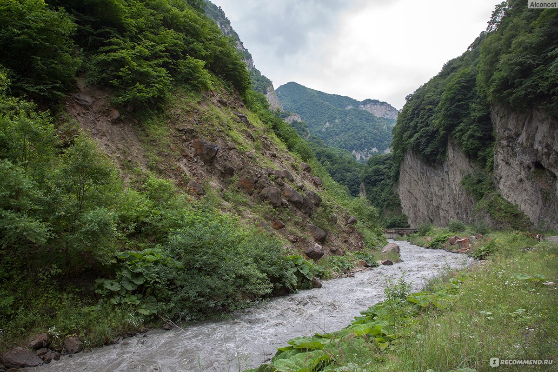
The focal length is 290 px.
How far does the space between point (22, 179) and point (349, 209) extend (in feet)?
79.9

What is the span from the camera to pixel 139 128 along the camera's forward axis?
46.0 ft

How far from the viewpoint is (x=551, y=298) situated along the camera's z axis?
5215 mm

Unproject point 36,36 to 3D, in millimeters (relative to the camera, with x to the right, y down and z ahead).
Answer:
(-8509, -5236, 10219)

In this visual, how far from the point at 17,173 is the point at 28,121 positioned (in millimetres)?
1731

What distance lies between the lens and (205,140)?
611 inches

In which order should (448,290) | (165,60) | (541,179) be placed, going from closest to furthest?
(448,290)
(165,60)
(541,179)

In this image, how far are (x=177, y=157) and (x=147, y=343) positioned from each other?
9342mm

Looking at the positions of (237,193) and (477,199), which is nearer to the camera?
(237,193)

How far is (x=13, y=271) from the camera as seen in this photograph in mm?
6258

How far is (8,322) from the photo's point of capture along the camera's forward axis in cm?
569

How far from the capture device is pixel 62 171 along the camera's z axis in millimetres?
6711

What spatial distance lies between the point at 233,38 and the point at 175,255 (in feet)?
70.5

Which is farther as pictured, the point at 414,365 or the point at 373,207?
the point at 373,207

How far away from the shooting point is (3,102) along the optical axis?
7.61 meters

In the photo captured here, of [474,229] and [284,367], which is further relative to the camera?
[474,229]

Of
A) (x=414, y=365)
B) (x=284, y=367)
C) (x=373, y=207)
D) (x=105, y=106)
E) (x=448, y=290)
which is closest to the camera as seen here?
(x=414, y=365)

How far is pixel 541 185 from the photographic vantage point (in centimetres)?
2836

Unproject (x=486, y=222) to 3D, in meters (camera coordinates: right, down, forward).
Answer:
(26.08, 4.64, 36.66)

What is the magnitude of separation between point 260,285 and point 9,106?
8518 mm

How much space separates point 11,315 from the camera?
5.76 m

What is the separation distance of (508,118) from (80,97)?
3970 centimetres

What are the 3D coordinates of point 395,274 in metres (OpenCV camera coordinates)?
(5.75, 4.39, 14.46)
